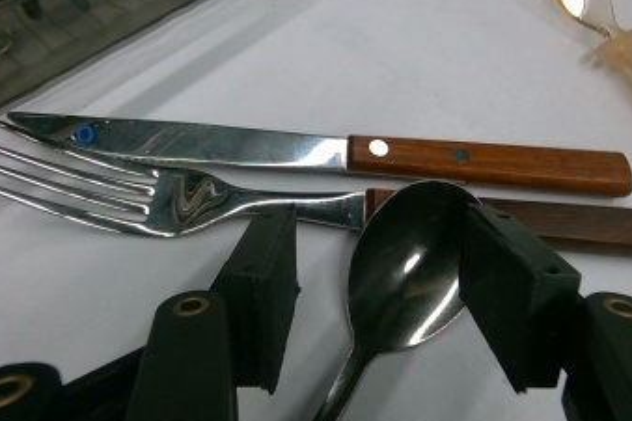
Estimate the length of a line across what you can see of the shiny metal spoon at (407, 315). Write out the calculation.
True size ≈ 2.7 cm
Opposite edges: (349, 300), (446, 325)
Size in pixels = sqrt((446 - 349)^2 + (325 - 300)^2) = 100 px
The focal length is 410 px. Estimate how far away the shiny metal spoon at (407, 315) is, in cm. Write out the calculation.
Depth = focal length * true size / size in pixels = 410 * 2.7 / 100 = 11.1 cm
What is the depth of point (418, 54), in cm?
16.6
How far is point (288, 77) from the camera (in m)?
0.15
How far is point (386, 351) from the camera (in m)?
0.11
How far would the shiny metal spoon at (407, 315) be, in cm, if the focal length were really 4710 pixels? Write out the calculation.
Depth = focal length * true size / size in pixels = 4710 * 2.7 / 100 = 127.2 cm
